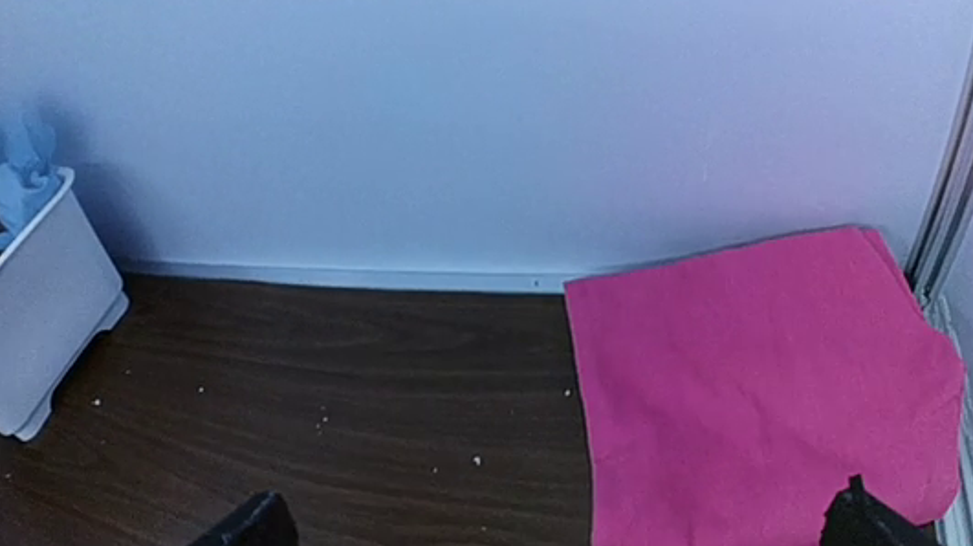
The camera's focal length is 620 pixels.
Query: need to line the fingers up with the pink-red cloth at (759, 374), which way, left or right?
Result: Right.
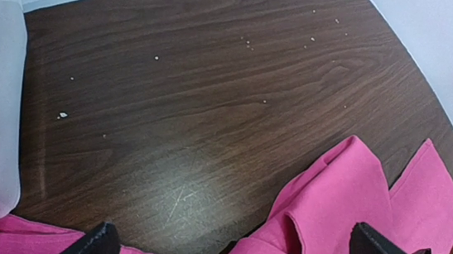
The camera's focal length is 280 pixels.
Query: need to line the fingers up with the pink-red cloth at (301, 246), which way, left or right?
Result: Right.
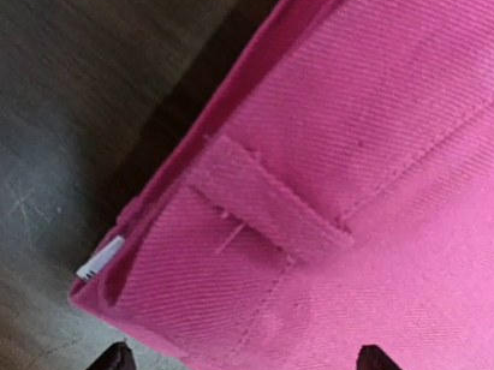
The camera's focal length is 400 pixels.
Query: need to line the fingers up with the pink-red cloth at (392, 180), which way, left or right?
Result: Right.
